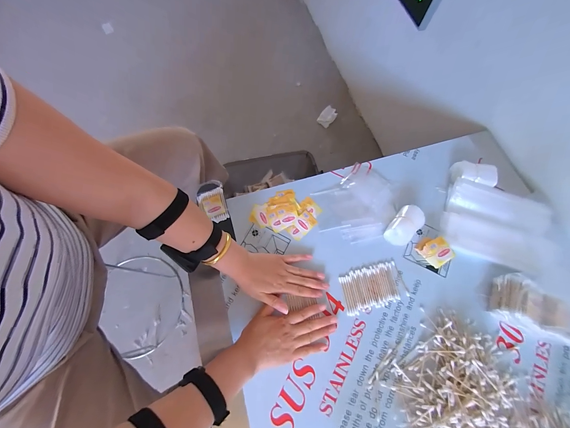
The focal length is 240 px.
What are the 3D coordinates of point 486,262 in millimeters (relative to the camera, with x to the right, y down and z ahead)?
(411, 98, 496)

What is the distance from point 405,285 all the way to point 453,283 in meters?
0.10

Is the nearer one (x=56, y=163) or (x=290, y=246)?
(x=56, y=163)

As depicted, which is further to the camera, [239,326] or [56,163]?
[239,326]

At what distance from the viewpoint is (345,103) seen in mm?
1227

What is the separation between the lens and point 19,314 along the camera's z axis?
20.5 centimetres

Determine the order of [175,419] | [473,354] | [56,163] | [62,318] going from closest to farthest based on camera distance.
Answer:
1. [56,163]
2. [175,419]
3. [62,318]
4. [473,354]

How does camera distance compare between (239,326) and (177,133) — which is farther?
(177,133)

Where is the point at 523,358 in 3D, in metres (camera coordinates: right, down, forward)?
(0.434, 0.264, 0.442)

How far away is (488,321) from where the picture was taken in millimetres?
458

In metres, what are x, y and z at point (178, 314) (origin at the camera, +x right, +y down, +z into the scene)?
(-0.389, 0.367, 0.884)

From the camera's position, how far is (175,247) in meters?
0.38

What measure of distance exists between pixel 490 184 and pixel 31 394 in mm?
892

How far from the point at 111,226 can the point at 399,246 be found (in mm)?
638

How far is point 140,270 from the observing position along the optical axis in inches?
35.64

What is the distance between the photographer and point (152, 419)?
0.934 feet

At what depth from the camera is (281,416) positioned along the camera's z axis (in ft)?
1.35

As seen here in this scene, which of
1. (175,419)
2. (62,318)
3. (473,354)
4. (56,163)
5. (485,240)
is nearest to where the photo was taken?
(56,163)

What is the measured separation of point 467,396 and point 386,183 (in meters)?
0.41

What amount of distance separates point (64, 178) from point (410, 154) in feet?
2.11

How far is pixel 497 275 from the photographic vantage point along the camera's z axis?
0.48 meters

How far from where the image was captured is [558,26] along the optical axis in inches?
27.63

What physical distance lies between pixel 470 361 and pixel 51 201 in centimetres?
62.0
